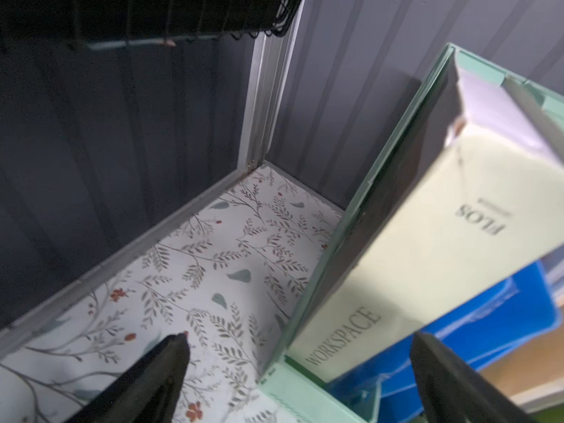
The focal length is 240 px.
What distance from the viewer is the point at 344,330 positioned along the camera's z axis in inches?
4.96

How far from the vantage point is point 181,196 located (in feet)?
1.17

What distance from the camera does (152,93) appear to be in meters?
0.26

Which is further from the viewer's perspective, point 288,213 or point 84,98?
point 288,213

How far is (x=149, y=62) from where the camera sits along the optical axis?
0.24m

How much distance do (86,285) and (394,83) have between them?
0.46 metres

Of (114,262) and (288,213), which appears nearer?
(114,262)

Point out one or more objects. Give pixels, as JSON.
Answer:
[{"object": "mint-green file holder", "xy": [298, 388]}]

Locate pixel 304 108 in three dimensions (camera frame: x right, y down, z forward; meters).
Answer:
(0.041, -0.173, 0.422)

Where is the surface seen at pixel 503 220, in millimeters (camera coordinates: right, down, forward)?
(65, 3, 66)

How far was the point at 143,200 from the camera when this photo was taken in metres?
0.31

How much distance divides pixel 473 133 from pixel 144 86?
11.30 inches

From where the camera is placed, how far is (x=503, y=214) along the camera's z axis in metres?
0.07

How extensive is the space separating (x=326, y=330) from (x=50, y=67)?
25.4cm

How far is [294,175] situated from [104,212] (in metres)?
0.32

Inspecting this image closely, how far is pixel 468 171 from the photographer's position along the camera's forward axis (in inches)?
2.48

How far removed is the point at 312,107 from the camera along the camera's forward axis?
0.41 metres

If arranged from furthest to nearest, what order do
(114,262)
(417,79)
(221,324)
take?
(417,79)
(114,262)
(221,324)
